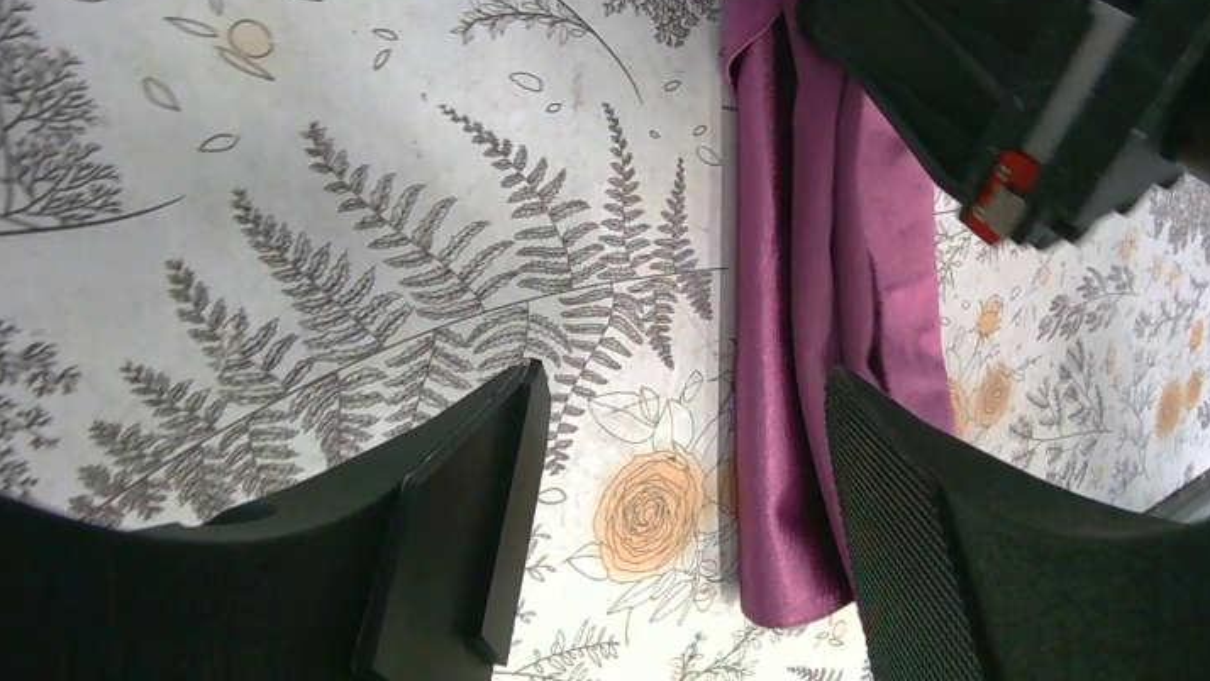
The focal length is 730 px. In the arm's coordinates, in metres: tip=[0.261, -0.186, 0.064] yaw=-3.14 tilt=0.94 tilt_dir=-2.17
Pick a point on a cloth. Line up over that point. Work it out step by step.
Cloth: at (834, 185)
Where the gripper would land: (555, 330)
Gap right in the picture ≈ 0.084 m
Gap up in the picture ≈ 0.038 m
Picture right, in the arm's axes = (cos(yaw), sin(yaw)) = (cos(-3.14), sin(-3.14)) = (-1.000, -0.002)
Picture up, in the arm's axes = (-sin(yaw), cos(yaw)) = (0.002, -1.000)
Move = gap right × picture right + gap up × picture up = 0.084 × (-1.000, -0.002) + 0.038 × (0.002, -1.000) = (-0.084, -0.038) m
Goal = tip + move = (0.261, -0.186) + (-0.084, -0.038) = (0.177, -0.224) m
Length of the move = √((-0.084)² + (-0.038)²) = 0.092 m
Lined up to begin with (within 0.02 m)? 0.092 ≥ 0.02, so no
